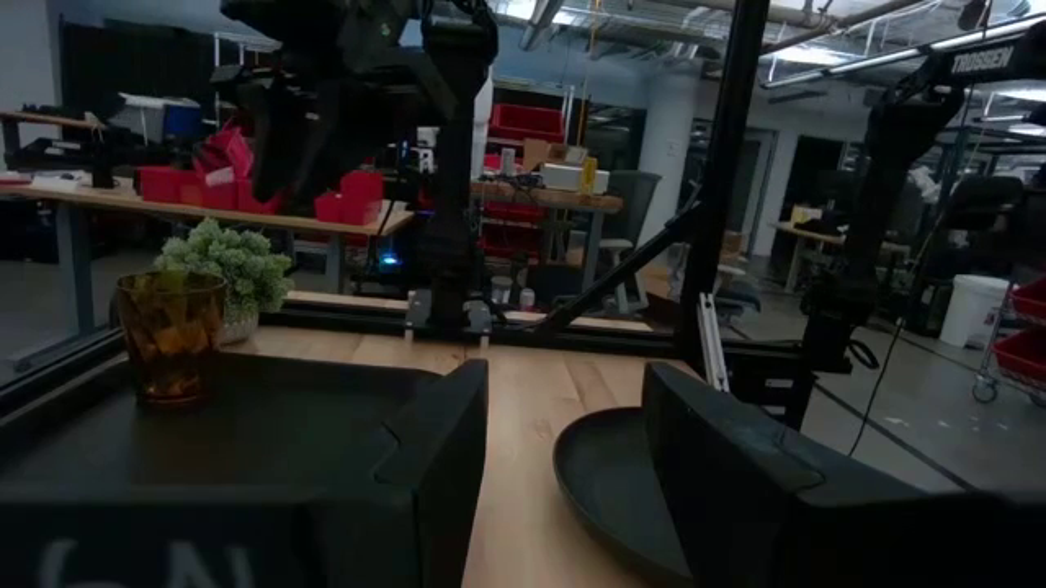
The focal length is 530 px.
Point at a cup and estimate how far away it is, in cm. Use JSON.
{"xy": [169, 334], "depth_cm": 49.0}
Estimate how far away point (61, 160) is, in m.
2.666
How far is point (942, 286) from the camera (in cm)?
439.9
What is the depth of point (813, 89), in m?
5.422
